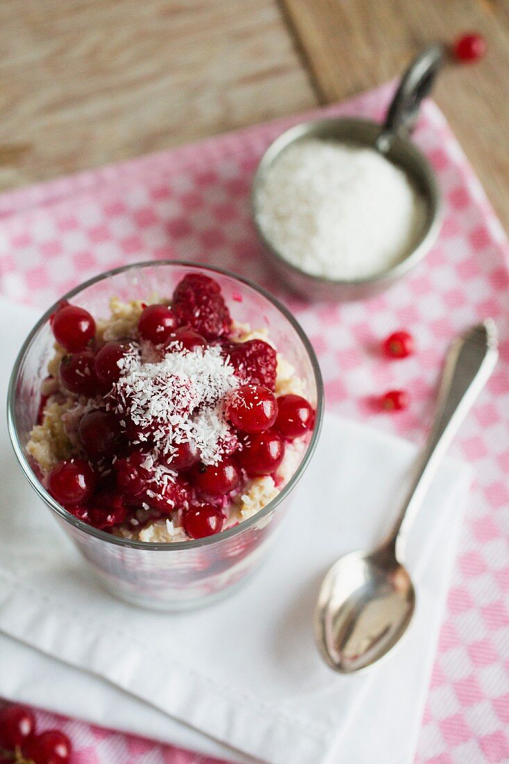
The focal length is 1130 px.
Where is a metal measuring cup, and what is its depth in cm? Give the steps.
Location: (394, 152)
Opposite edges: (309, 296), (435, 44)
Span in pixels = √((435 − 309)² + (296 − 44)²) = 282 px
Physical span ≈ 9.6 cm
Depth = focal length × physical span / span in pixels = 1130 × 9.6 / 282 = 38.5 cm
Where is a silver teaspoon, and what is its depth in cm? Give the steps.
Location: (381, 573)
Opposite edges: (339, 671), (488, 319)
Span in pixels = √((488 − 339)² + (671 − 319)²) = 382 px
Physical span ≈ 11.0 cm
Depth = focal length × physical span / span in pixels = 1130 × 11.0 / 382 = 32.5 cm
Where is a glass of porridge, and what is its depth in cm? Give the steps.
Location: (167, 426)
Opposite edges: (158, 264), (176, 610)
Span in pixels = √((176 − 158)² + (610 − 264)²) = 346 px
Physical span ≈ 8.5 cm
Depth = focal length × physical span / span in pixels = 1130 × 8.5 / 346 = 27.8 cm
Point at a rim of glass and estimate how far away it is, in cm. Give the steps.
Location: (160, 544)
Opposite edges: (12, 441), (321, 388)
Span in pixels = √((321 − 12)² + (441 − 388)²) = 314 px
Physical span ≈ 7.6 cm
Depth = focal length × physical span / span in pixels = 1130 × 7.6 / 314 = 27.4 cm
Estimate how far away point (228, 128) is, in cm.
41.0
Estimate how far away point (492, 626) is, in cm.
33.3
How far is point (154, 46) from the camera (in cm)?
42.1
